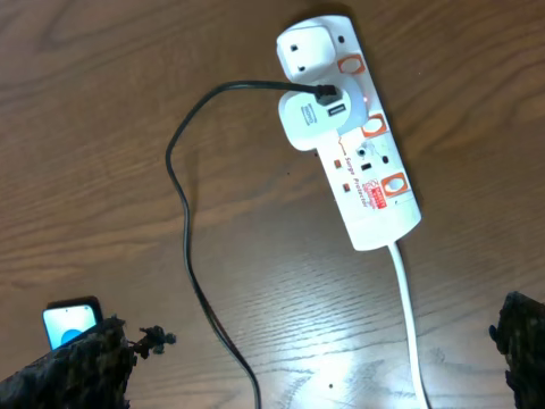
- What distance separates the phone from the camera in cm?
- 42.3 cm
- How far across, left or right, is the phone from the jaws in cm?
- Left by 26.6 cm
